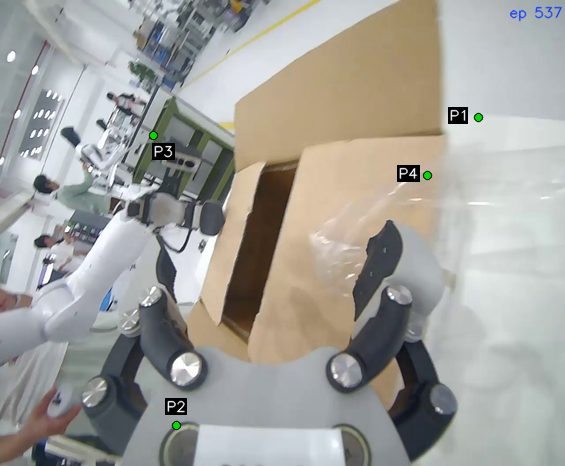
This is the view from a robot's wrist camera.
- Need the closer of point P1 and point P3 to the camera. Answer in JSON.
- {"value": "point P1"}
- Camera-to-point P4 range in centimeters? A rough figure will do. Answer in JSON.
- {"value_cm": 14}
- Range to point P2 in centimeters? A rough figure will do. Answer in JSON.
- {"value_cm": 5}
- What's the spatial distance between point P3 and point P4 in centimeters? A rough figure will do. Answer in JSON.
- {"value_cm": 179}
